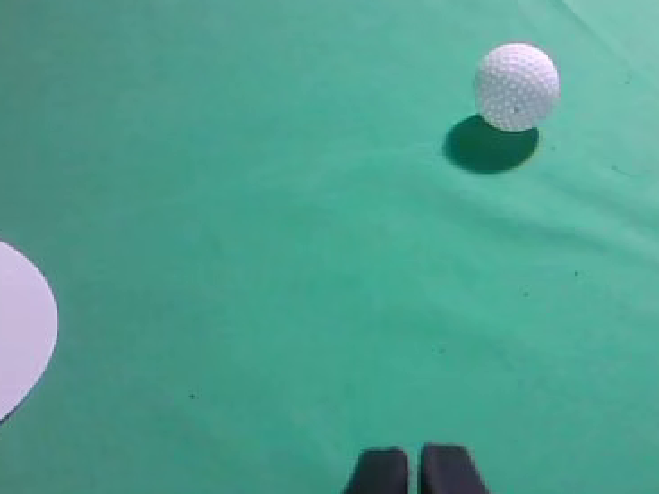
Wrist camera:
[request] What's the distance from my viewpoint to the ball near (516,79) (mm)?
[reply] 390
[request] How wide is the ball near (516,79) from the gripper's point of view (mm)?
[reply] 38
